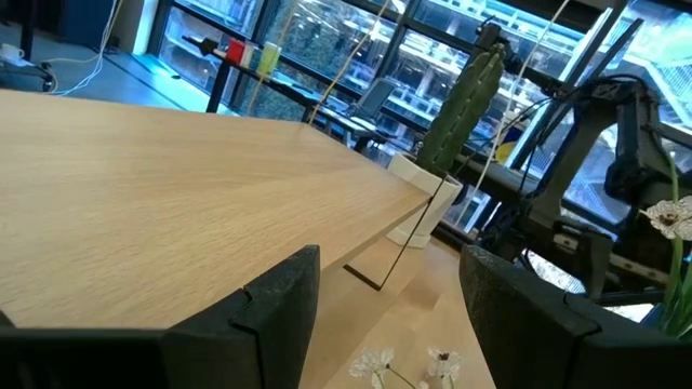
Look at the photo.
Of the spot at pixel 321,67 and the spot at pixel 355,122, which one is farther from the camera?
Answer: spot at pixel 321,67
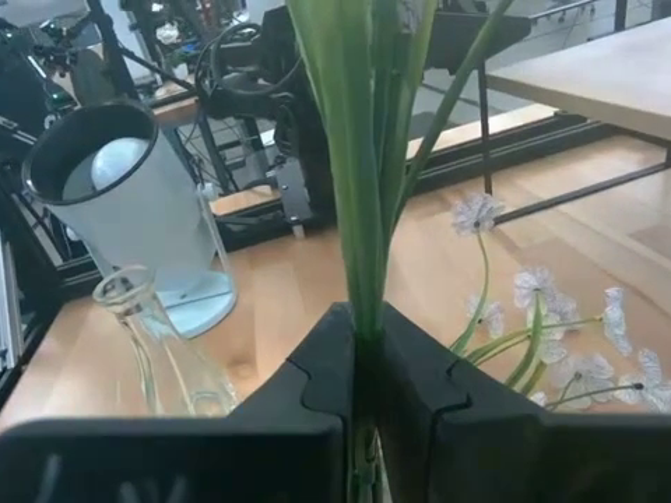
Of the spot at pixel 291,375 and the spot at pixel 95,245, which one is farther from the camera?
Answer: spot at pixel 95,245
